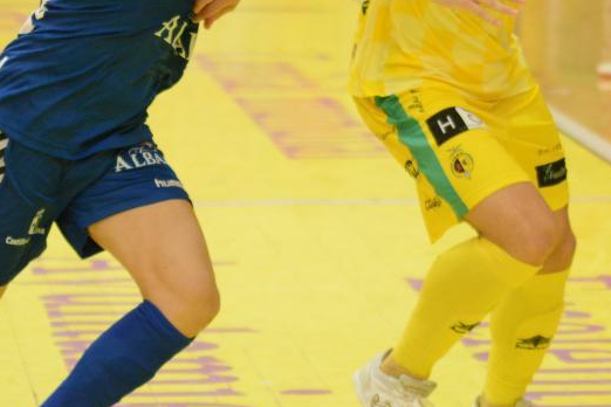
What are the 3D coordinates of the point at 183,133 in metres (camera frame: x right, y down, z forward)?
(-0.61, -0.35, 21.64)

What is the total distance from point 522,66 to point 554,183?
363mm

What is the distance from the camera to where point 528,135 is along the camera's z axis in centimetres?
1163

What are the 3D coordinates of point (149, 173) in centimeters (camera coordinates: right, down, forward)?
(-37, -7, 1035)

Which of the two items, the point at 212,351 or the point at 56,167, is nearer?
the point at 56,167

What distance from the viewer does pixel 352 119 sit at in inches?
889

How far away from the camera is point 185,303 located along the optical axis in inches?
398

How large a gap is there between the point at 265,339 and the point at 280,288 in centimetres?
136

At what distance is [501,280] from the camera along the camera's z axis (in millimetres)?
11103

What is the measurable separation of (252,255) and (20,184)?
22.0ft

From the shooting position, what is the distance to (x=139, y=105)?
10377mm

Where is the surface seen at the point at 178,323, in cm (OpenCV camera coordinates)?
(-30, 28, 1017)

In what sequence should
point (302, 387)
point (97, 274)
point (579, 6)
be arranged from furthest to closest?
1. point (579, 6)
2. point (97, 274)
3. point (302, 387)

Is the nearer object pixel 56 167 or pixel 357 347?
pixel 56 167

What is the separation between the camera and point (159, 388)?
44.3 feet

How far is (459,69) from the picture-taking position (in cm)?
1148

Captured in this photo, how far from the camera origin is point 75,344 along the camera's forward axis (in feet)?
47.2

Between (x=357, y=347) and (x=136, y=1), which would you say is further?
(x=357, y=347)

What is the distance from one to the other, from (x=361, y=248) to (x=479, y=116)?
566 centimetres

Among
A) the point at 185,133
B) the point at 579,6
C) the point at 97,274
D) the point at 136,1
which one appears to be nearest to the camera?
the point at 136,1

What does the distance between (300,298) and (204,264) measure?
18.0ft

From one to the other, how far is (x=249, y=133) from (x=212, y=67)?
151 inches

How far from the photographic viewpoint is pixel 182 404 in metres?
13.2
